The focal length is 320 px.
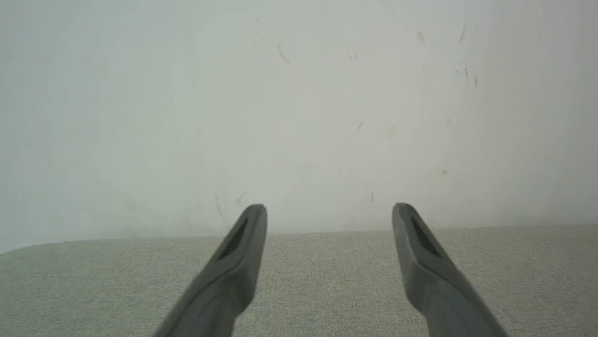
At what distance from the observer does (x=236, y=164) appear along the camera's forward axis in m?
0.553

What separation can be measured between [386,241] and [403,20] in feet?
1.026

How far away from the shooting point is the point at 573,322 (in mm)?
258

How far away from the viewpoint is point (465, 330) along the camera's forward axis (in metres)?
0.060

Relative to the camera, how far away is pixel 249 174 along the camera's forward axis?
0.560 meters

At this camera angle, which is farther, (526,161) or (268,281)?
(526,161)

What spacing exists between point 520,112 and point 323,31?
349mm

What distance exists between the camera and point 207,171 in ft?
1.838

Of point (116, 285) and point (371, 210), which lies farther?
point (371, 210)

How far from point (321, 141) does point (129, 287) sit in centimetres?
31.9

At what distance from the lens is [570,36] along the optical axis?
45.0cm

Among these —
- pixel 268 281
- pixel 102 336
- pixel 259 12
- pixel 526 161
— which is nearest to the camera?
pixel 102 336

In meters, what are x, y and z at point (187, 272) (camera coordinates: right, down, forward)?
(-0.122, 0.115, 0.378)

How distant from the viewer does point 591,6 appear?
432 mm

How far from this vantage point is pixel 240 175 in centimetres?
56.1

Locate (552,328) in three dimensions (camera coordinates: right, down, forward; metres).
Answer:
(0.219, 0.140, 0.254)

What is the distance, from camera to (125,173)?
567 mm

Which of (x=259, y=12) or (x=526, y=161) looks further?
(x=526, y=161)

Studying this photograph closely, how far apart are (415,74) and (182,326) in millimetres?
496

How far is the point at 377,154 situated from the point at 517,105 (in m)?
0.246

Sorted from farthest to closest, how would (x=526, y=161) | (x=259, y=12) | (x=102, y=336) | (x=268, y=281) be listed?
(x=526, y=161) > (x=259, y=12) > (x=268, y=281) > (x=102, y=336)

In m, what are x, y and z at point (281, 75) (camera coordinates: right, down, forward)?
(-0.026, -0.138, 0.494)

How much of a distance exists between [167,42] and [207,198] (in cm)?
25.1
